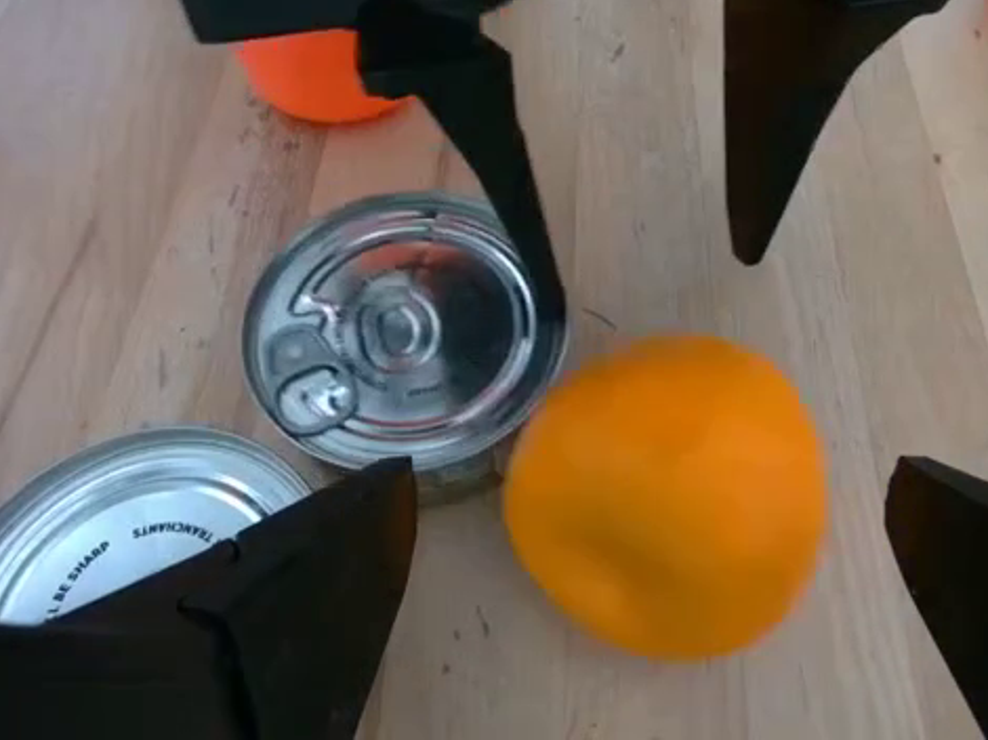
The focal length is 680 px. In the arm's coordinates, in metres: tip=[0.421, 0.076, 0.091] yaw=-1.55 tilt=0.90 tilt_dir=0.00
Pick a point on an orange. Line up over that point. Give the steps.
Orange: pixel (667, 499)
Going straight down, the gripper lands at: (634, 535)
Offset right in the picture ≈ 0.006 m
Offset up in the picture ≈ 0.006 m
Picture right, in the arm's axes = (cos(yaw), sin(yaw)) = (cos(-1.55), sin(-1.55)) = (0.021, -1.000)
Picture up, in the arm's axes = (-sin(yaw), cos(yaw)) = (1.000, 0.021)
Move = offset right * picture right + offset up * picture up = 0.006 * (0.021, -1.000) + 0.006 * (1.000, 0.021) = (0.006, -0.006) m
New position = tip + move = (0.421, 0.076) + (0.006, -0.006) = (0.427, 0.070) m
Length of the move = sqrt(0.006^2 + (-0.006)^2) = 0.008 m
Lined up before the move (within 0.02 m)? 0.008 < 0.02, so yes
